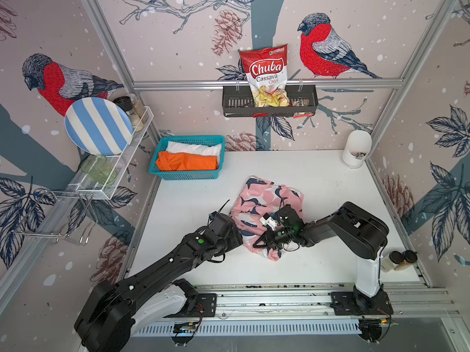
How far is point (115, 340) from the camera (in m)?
0.400
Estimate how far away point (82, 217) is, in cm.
71.6
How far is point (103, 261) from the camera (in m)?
0.793
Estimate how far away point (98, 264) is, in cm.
77.5
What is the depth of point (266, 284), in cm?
81.4
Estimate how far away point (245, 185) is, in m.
1.057
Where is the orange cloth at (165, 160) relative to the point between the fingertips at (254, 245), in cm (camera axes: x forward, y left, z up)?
20.5, 45.0, 35.7
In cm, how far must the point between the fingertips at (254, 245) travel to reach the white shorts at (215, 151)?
53.1
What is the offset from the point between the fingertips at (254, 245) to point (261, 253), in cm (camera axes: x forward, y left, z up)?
-3.8, -2.7, -1.7
